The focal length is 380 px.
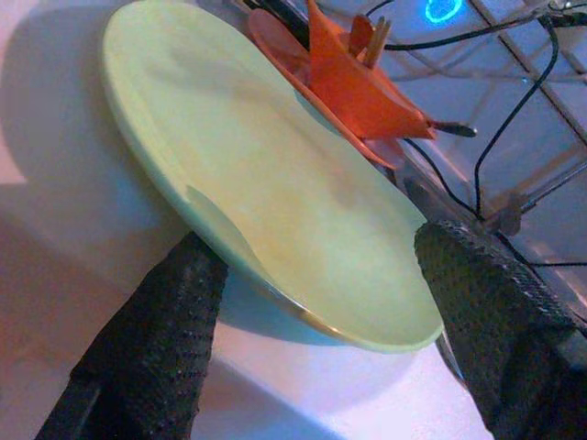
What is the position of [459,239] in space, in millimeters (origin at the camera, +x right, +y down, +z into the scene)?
(39, 5, 88)

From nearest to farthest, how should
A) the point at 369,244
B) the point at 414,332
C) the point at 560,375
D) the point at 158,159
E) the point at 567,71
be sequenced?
the point at 560,375 → the point at 158,159 → the point at 414,332 → the point at 369,244 → the point at 567,71

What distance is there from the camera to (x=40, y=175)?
10.1cm

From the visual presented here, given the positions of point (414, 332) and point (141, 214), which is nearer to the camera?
point (141, 214)

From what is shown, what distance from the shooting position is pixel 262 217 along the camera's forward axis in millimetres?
146

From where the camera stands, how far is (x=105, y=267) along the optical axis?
0.097 m

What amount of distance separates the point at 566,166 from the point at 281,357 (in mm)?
632

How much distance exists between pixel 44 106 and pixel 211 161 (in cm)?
5.7

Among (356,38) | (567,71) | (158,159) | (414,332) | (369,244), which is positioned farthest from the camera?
(567,71)

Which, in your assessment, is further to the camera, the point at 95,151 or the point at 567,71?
the point at 567,71

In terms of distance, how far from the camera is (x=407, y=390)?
163mm

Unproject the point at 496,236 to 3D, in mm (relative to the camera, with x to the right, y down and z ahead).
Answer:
(357, 28, 658)

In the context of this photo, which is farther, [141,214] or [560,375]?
[141,214]

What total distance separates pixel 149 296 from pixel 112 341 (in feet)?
0.033

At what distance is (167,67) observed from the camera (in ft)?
0.518

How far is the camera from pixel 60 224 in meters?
0.096

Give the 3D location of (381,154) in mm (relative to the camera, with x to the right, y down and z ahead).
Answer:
(88, -69, 389)

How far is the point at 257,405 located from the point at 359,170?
188 mm

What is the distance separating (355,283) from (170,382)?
0.375ft

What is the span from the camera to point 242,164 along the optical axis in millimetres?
162

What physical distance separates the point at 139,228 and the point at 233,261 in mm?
36

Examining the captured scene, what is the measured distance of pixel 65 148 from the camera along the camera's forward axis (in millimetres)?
112

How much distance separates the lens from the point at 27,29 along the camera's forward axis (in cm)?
13.3
